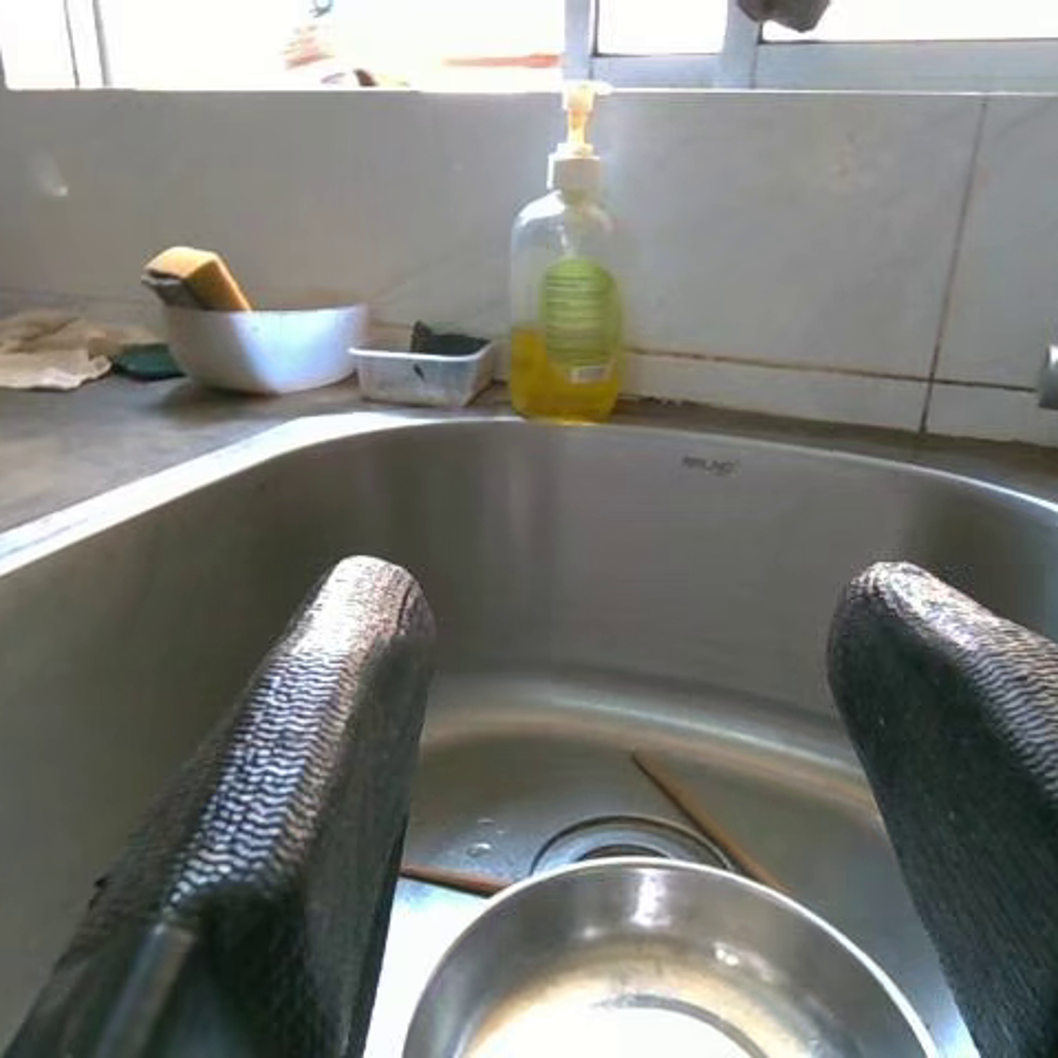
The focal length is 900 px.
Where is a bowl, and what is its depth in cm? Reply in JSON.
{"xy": [662, 959], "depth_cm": 33.6}
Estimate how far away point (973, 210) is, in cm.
49.5
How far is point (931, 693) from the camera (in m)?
0.080
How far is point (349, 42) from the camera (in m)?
0.848
